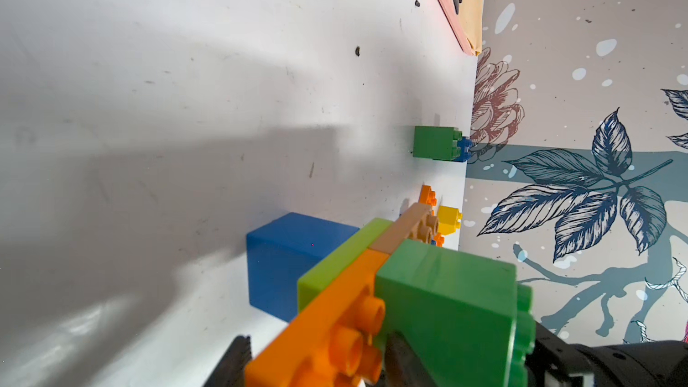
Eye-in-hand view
* **closer to TCP (the long lime green brick at [336, 267]/the long brown brick at [398, 232]):** long lime green brick
* **horizontal and vertical end effector correction for the small green brick at [452, 321] (cm; positive means right and down):** +3.8, -1.5
* **gripper move toward the small blue brick at [287, 260] (cm; positive means right and down and forward):** -1.1, -0.3, +3.3
* **the long orange brick at [306, 383] lateral offset from jaws (cm; count right as positive):** -0.2
